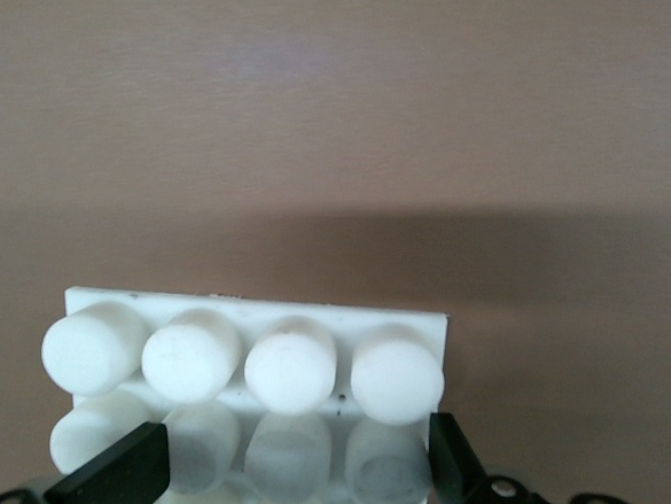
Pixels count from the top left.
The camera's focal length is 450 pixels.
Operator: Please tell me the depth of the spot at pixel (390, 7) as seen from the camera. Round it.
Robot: Close to 13 centimeters.
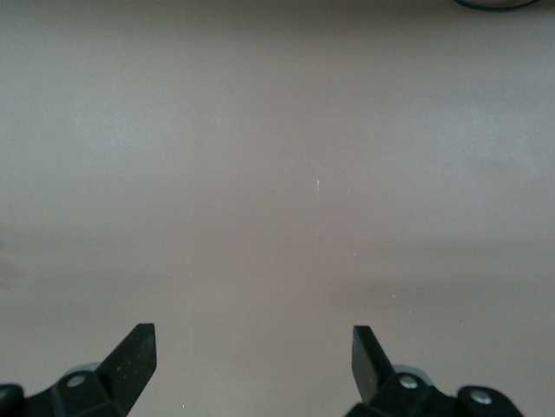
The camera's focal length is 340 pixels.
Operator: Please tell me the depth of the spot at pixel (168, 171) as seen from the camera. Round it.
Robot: Close to 56 centimeters.
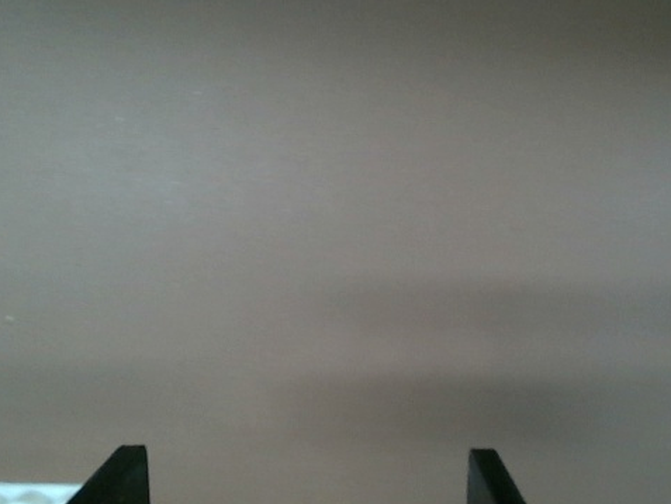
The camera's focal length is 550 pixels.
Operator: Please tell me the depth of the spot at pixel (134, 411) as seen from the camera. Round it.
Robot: Close to 38 centimeters.
